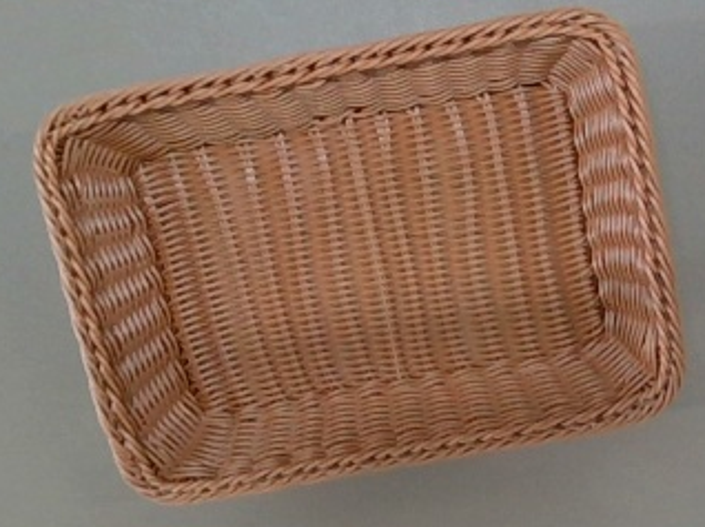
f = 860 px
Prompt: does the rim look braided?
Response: yes, it looks braided

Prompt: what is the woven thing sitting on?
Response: a plain grey surface

Prompt: Estimate depth: the empty basket at (x=96, y=269). Give it in mm.
Response: 518 mm

Prompt: Distance, the spot at (x=488, y=171) to the empty basket at (x=96, y=269) (mm)?
Response: 239 mm

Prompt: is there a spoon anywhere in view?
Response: no, there's no spoon in view.

